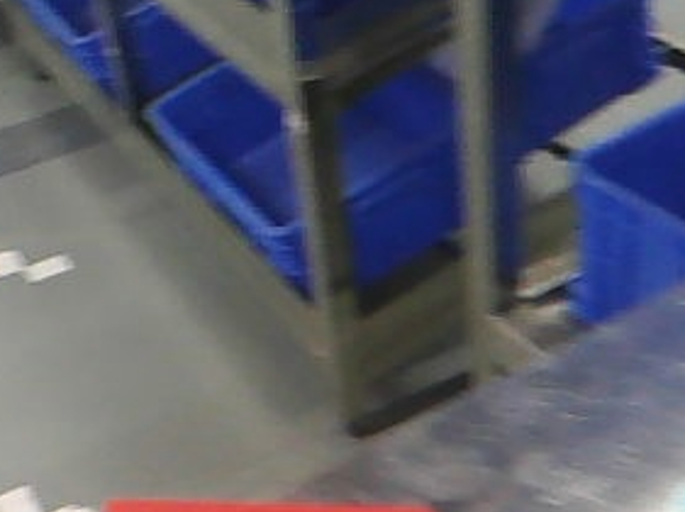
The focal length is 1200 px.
How far from the camera would you say the spot at pixel (x=205, y=81) is?
Around 1.77 m.
What's the camera's distance to the spot at pixel (x=274, y=476)?
Around 1.49 m.
How far are the spot at pixel (x=430, y=147) and the spot at pixel (x=274, y=476) from each other?
Around 0.45 m.
Camera distance of the spot at pixel (x=613, y=223)?
Around 1.15 m.
I'd like the distance from the camera to the spot at pixel (x=286, y=88).
Around 1.30 m.
Along the viewing direction, how far away is the spot at pixel (x=232, y=374)?
Around 1.63 m.
